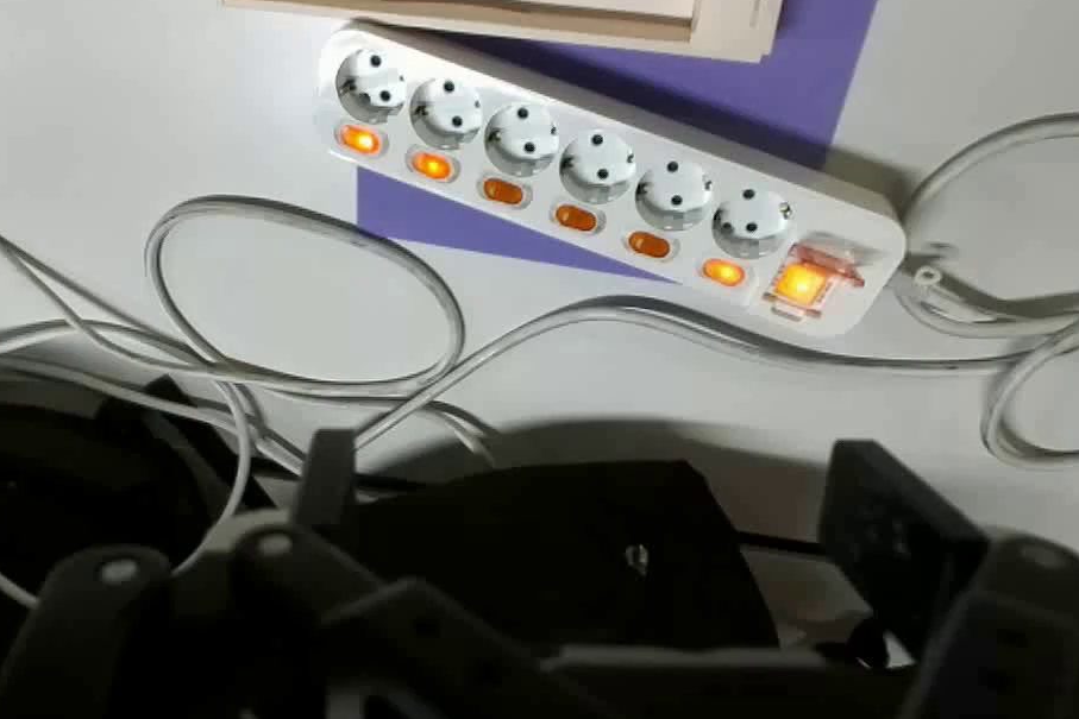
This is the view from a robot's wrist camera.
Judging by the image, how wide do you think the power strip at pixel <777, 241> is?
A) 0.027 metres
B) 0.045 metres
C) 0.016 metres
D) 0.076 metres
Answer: D) 0.076 metres
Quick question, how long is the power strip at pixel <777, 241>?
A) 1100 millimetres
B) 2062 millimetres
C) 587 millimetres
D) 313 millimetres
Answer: D) 313 millimetres
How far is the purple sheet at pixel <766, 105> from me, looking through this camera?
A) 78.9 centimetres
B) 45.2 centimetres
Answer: B) 45.2 centimetres
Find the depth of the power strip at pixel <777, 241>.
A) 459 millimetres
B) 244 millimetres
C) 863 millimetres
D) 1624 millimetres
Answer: A) 459 millimetres
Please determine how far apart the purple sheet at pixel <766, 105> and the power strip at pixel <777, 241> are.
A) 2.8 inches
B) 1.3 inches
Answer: A) 2.8 inches
